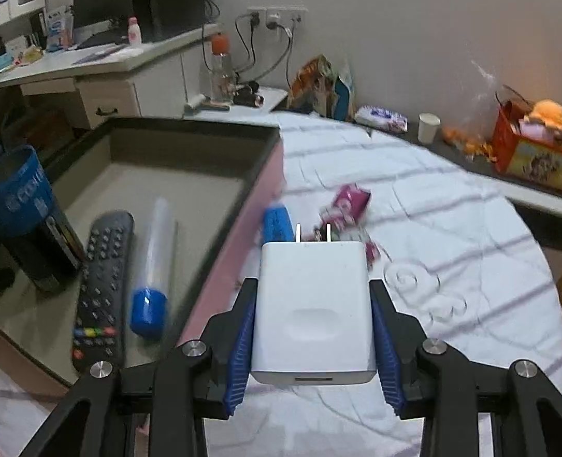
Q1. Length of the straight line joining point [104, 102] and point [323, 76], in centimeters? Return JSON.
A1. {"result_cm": 75.3}

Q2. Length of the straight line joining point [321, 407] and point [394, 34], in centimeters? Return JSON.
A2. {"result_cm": 111.5}

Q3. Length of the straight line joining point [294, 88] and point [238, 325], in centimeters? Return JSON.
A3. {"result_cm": 113.6}

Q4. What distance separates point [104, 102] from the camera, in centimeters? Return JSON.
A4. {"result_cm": 88.4}

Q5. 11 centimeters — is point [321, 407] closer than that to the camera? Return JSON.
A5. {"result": false}

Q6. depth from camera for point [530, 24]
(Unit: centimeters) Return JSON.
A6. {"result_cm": 64.6}

